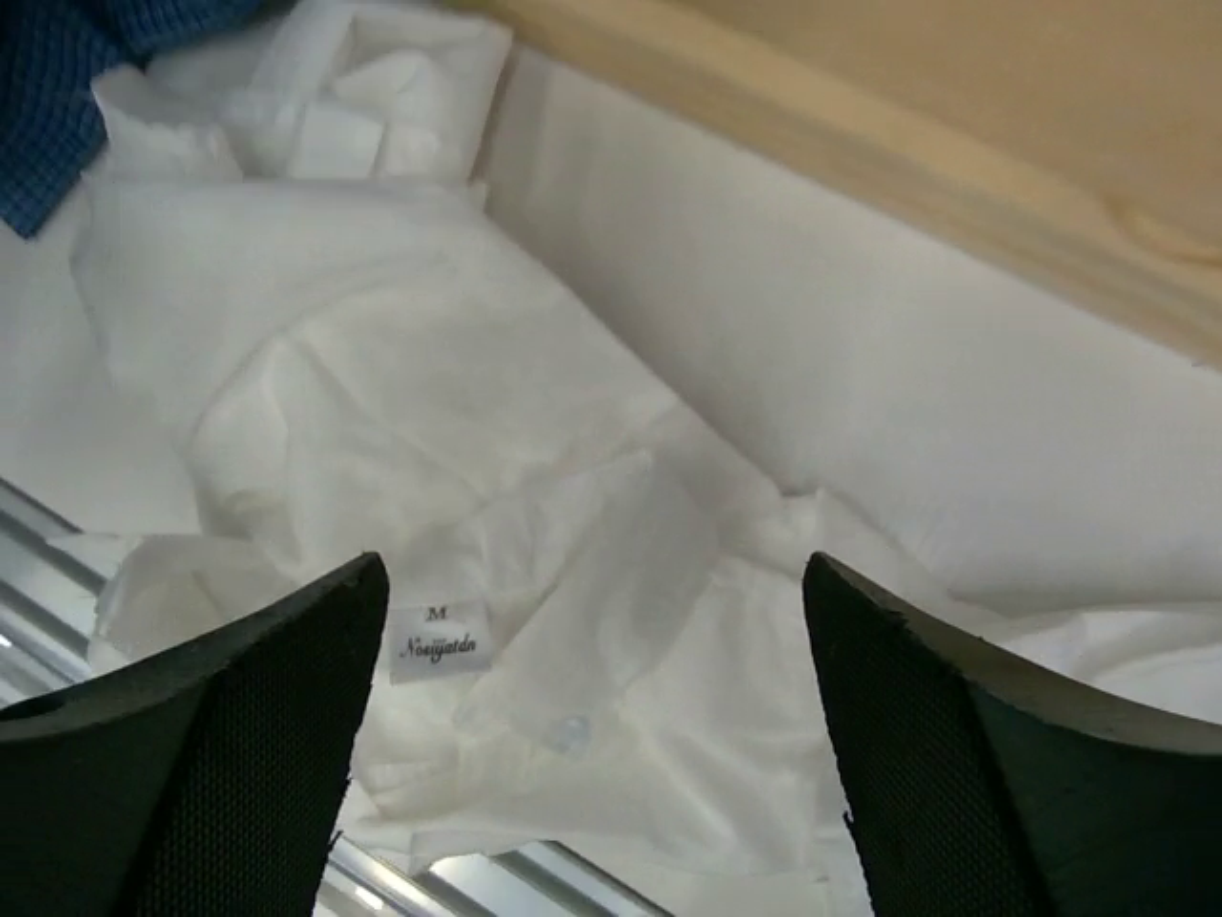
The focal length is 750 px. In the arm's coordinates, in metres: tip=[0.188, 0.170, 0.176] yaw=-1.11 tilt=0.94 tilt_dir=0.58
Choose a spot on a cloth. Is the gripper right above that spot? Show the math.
Cloth: at (58, 42)
Where the gripper would land: (650, 542)
Offset right in the image ≈ -0.269 m
Offset up in the image ≈ 0.220 m
Image right, in the arm's axes = (cos(yaw), sin(yaw)) = (cos(-1.11), sin(-1.11)) = (0.445, -0.896)
Image up, in the arm's axes = (-sin(yaw), cos(yaw)) = (0.896, 0.445)
Move = offset right × image right + offset up × image up = -0.269 × (0.445, -0.896) + 0.220 × (0.896, 0.445) = (0.077, 0.339) m
New position = tip + move = (0.188, 0.170) + (0.077, 0.339) = (0.265, 0.509) m
Distance to move = √(0.077² + 0.339²) = 0.348 m
Lined up (within 0.02 m)? 0.348 ≥ 0.02, so no
